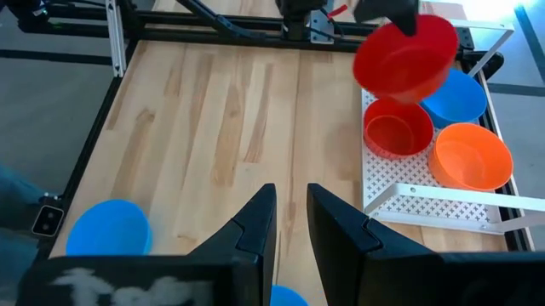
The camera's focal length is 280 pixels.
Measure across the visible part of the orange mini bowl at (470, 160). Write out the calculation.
Actual size ≈ 12.7 cm
Opposite edges: (430, 152), (512, 161)
Size in pixels = √((512 − 430)² + (161 − 152)²) = 82 px
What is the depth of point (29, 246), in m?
0.429
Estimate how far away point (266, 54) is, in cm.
61.2
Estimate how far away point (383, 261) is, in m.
0.056
